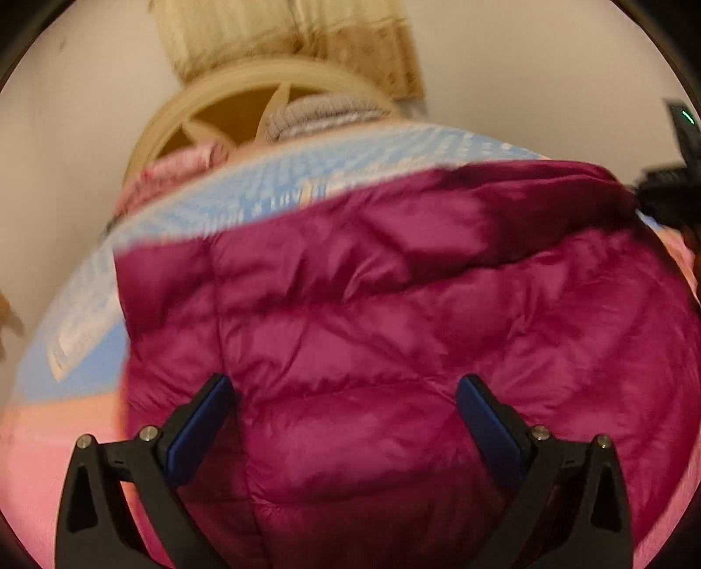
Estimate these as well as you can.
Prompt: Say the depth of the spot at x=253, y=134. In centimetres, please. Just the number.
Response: 128.1

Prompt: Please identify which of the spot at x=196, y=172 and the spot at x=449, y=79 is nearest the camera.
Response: spot at x=196, y=172

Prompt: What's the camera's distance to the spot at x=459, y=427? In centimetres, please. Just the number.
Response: 8.9

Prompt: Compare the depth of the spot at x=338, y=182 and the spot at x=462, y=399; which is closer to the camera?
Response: spot at x=462, y=399

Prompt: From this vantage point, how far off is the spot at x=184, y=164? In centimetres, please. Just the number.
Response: 86.9

